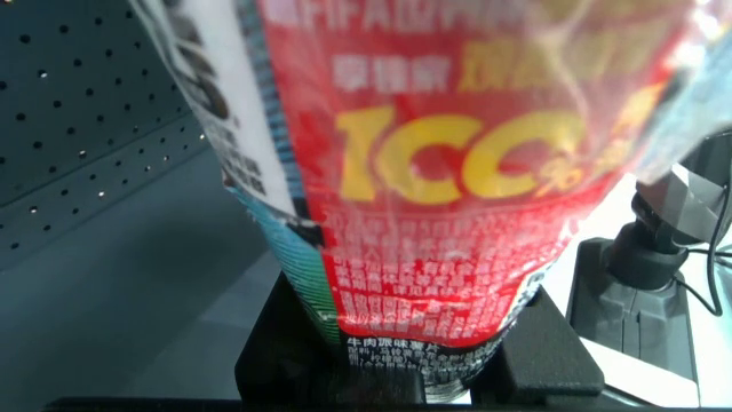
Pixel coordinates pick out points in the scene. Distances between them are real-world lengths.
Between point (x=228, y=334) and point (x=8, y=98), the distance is 23 cm.
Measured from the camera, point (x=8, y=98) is 25 cm away.
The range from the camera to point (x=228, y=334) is 31 cm.
